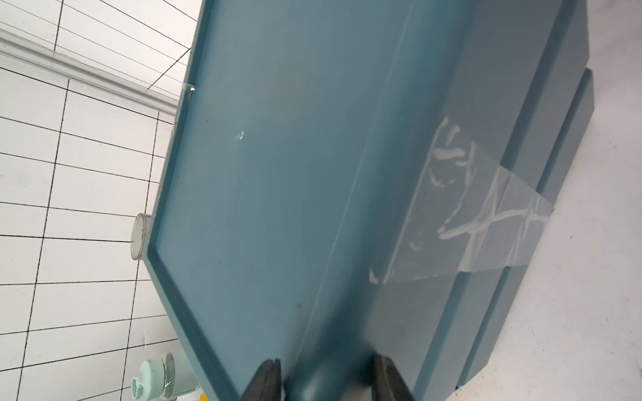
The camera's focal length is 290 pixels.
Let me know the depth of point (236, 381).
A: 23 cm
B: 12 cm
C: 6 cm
B
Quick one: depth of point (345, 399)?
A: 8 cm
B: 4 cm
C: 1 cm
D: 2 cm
A
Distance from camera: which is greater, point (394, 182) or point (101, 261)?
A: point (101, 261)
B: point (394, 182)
A
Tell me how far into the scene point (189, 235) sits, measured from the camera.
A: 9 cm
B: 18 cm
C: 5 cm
B
